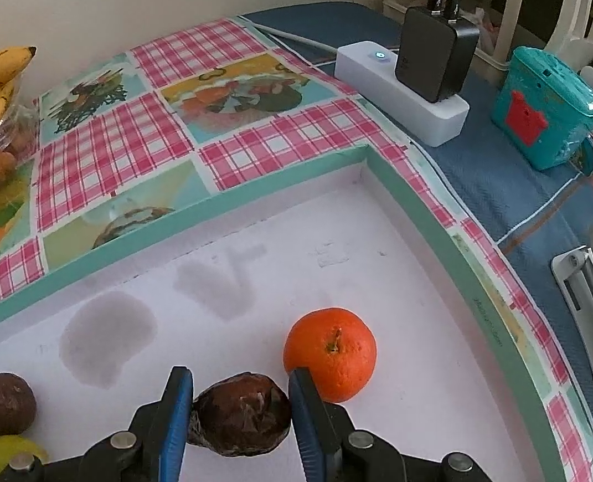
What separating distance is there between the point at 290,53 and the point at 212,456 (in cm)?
34.2

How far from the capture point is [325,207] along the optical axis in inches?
7.74

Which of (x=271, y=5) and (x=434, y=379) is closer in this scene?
(x=434, y=379)

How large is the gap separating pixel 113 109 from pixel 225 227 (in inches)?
7.61

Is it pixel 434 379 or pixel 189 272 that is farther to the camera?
pixel 189 272

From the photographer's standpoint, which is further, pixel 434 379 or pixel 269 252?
pixel 269 252

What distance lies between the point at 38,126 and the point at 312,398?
0.364 metres

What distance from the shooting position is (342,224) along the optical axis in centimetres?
19.1

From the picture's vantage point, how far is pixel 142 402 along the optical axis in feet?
0.448

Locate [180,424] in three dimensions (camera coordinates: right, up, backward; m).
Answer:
(-0.031, -0.050, -0.079)

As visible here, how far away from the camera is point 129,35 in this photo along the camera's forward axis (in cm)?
32.0

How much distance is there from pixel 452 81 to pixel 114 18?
0.358m

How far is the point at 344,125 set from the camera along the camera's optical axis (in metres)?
0.231

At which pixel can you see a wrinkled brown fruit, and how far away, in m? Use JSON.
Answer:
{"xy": [243, 416], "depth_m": 0.091}

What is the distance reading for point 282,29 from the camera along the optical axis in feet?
1.127

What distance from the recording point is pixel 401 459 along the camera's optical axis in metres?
0.064

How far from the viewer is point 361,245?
0.185 metres

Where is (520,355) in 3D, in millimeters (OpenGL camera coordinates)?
(107, -47, -126)

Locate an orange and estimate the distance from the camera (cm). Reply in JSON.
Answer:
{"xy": [330, 354], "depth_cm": 12.3}
